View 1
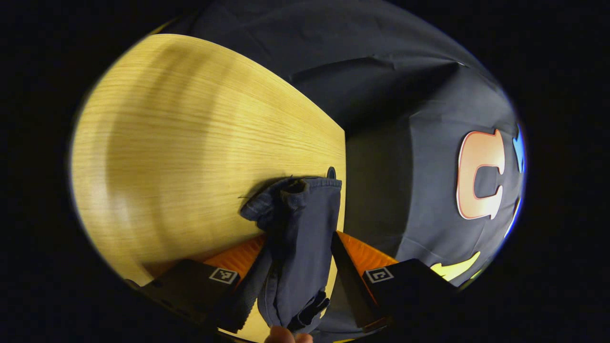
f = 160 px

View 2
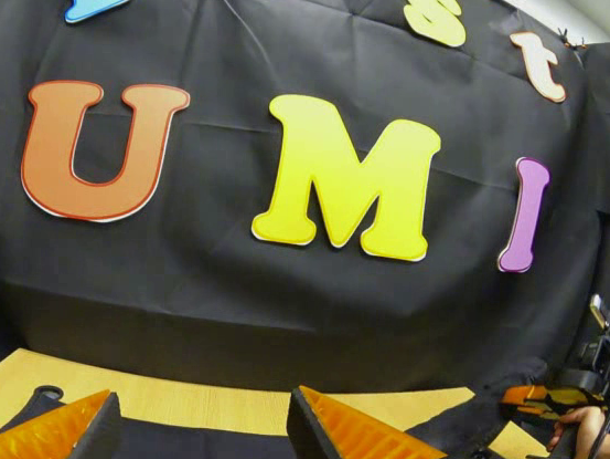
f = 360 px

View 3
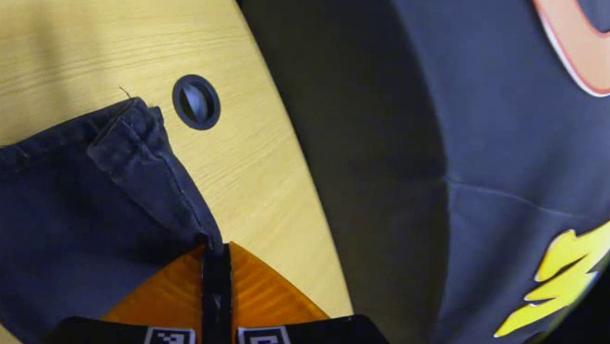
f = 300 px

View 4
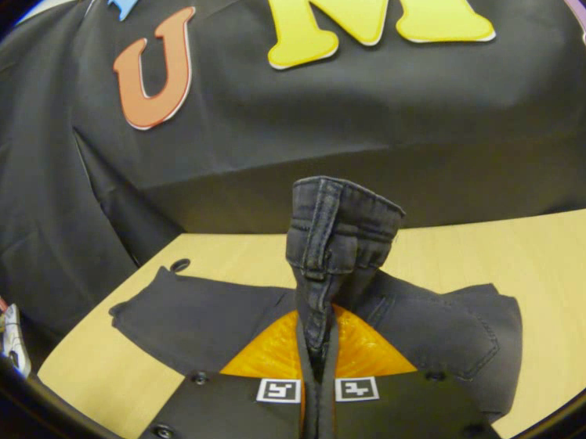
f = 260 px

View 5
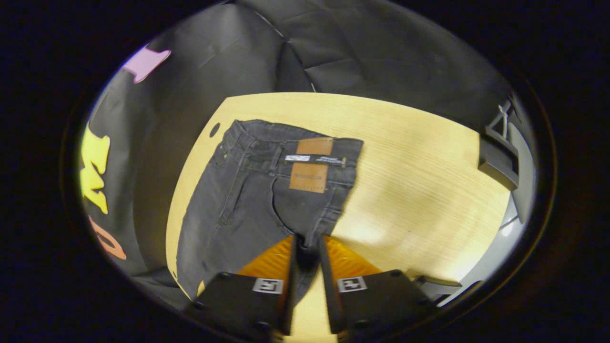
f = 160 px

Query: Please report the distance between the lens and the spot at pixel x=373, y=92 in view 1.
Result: 0.329 meters.
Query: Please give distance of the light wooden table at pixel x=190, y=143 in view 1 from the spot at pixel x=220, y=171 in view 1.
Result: 0.036 meters.
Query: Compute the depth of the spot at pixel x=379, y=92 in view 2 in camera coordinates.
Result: 0.646 meters.
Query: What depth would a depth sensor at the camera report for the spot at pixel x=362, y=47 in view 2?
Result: 0.634 meters.
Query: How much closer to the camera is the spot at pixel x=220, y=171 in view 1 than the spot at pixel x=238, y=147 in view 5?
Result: 0.153 meters.
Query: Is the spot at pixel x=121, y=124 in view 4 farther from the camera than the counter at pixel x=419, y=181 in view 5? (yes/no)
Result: Yes.
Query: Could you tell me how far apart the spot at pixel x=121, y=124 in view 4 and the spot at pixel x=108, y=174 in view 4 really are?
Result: 0.162 meters.
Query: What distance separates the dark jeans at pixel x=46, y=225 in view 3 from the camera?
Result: 0.121 meters.
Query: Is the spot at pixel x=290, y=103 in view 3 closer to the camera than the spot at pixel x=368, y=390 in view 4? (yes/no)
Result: No.
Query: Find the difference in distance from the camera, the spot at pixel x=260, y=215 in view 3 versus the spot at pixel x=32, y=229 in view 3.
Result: 0.197 meters.
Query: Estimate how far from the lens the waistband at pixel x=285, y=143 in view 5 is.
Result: 0.206 meters.
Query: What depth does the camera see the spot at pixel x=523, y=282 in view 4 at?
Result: 0.214 meters.
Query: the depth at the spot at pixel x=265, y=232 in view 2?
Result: 0.596 meters.
